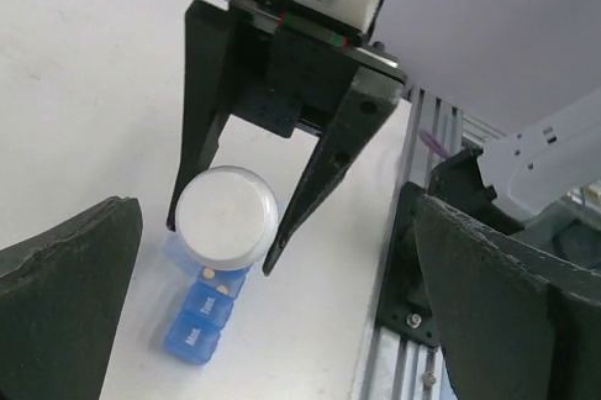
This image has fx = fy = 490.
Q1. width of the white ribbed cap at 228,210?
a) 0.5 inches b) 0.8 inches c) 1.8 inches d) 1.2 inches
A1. c) 1.8 inches

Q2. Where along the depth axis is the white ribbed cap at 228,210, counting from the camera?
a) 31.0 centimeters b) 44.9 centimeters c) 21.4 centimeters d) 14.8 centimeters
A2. c) 21.4 centimeters

